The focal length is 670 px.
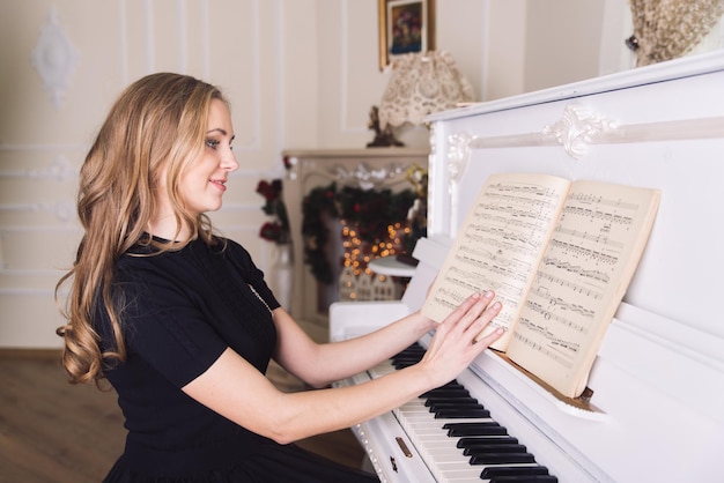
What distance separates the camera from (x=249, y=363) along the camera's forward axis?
123cm

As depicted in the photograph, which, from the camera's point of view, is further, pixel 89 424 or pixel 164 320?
pixel 89 424

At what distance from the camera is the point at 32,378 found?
3.93 m

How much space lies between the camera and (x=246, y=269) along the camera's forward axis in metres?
1.58

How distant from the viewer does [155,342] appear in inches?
45.8

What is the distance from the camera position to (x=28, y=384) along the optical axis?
383cm

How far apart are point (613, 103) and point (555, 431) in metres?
0.56

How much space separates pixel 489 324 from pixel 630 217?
0.35 meters

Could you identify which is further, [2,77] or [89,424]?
[2,77]

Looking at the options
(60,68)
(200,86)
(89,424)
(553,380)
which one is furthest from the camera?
(60,68)

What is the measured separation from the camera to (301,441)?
3037mm

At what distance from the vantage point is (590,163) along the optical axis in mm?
1174

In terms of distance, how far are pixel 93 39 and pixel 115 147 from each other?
3.36m

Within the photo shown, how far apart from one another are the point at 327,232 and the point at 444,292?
2509 mm

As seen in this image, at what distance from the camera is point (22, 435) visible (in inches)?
123

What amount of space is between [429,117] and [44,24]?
3.28 meters

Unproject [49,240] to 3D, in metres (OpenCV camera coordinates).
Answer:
(-2.02, 0.00, 4.29)

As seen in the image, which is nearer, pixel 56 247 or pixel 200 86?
pixel 200 86

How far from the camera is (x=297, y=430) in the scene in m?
1.19

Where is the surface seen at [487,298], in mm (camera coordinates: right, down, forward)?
(236, 108, 1251)

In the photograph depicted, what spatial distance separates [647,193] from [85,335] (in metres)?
1.01

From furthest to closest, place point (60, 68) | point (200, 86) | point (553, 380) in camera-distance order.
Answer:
point (60, 68), point (200, 86), point (553, 380)

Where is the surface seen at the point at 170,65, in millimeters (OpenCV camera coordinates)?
(-1225, -1129, 4258)
